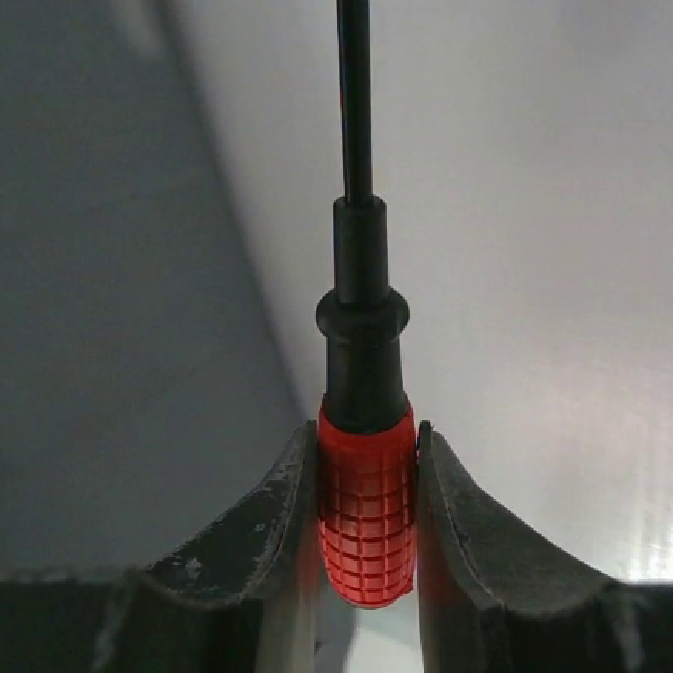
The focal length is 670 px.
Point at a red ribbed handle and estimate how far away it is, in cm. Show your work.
Position in the image: (367, 512)
Endpoints: (319, 507), (414, 505)
Size in the image = sqrt((414 - 319)^2 + (507 - 505)^2) = 95 px
Actual size: about 1.4 cm
Depth = focal length * actual size / size in the image = 670 * 1.4 / 95 = 9.9 cm
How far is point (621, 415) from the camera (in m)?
0.221
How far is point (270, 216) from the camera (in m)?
0.273
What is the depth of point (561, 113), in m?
0.187
